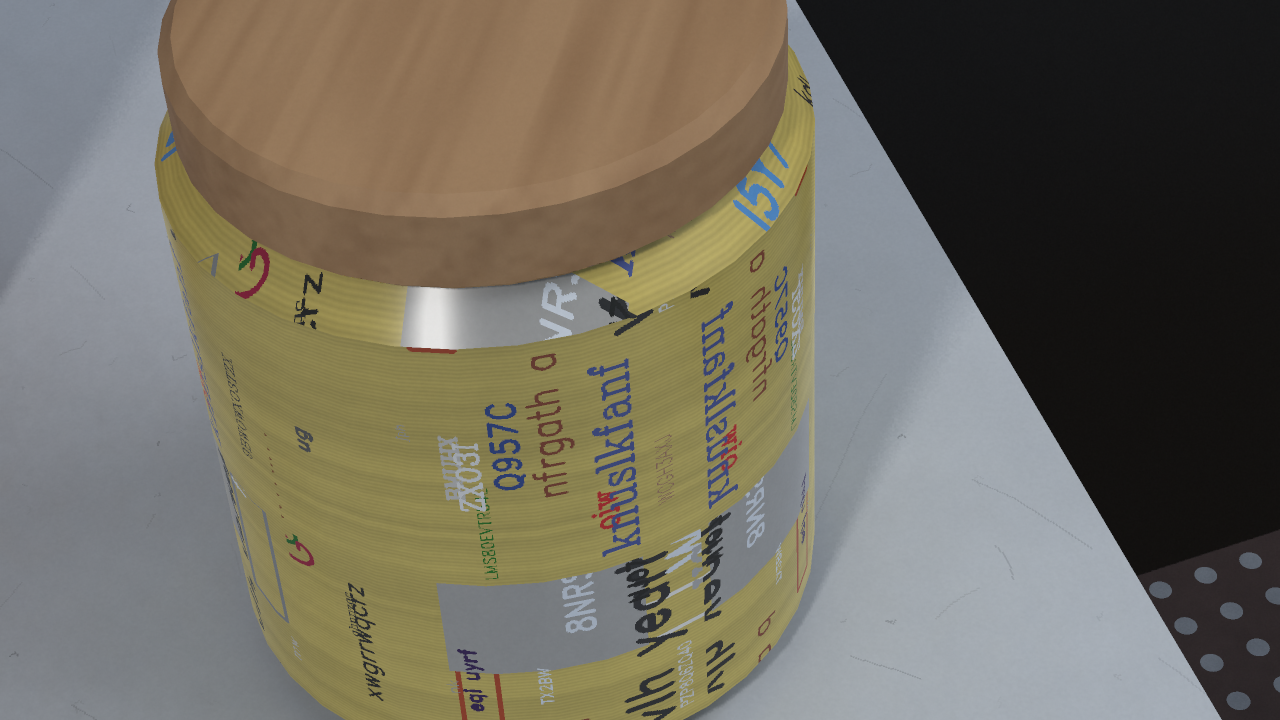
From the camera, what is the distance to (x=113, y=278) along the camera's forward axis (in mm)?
456

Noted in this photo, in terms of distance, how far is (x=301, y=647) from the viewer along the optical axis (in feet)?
1.209

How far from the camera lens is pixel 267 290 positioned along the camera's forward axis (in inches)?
12.46

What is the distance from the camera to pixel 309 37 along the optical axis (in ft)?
1.063

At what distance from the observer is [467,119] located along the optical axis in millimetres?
310

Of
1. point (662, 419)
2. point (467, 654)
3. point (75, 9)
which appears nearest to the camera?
point (662, 419)

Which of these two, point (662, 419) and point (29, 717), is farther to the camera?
point (29, 717)

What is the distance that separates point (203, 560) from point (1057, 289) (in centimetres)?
84.6

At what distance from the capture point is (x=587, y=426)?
32.2cm

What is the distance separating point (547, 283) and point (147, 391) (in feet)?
0.475

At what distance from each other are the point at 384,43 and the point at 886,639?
12.6 centimetres

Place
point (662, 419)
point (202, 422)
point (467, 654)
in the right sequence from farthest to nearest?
point (202, 422), point (467, 654), point (662, 419)

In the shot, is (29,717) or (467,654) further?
(29,717)

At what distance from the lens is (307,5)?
0.329 meters

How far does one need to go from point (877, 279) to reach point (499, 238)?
0.512 feet

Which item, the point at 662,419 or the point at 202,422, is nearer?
the point at 662,419

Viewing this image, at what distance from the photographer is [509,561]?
33.6cm

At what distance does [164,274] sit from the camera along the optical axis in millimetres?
457

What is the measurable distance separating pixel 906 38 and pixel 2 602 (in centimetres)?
72.2

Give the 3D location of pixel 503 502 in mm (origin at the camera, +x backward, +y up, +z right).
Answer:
(-328, -18, -18)

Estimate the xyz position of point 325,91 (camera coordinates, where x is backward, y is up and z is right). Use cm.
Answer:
(-31.5, 3.3, -3.9)

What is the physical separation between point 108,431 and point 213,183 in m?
0.123

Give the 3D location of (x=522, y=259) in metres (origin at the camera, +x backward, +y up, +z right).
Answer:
(-0.305, 0.012, -0.014)
